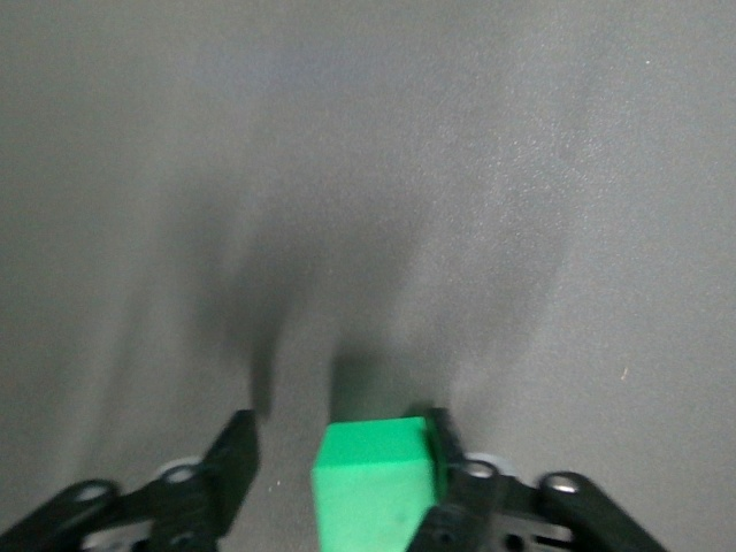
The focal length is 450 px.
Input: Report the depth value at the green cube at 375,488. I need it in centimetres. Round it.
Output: 12 cm
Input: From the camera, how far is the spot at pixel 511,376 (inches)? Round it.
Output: 6 in
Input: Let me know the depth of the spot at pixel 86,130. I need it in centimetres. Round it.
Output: 16 cm
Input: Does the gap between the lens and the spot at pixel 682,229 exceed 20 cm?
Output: no
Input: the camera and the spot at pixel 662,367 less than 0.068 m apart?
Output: no
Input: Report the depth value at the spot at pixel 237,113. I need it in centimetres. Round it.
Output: 16 cm
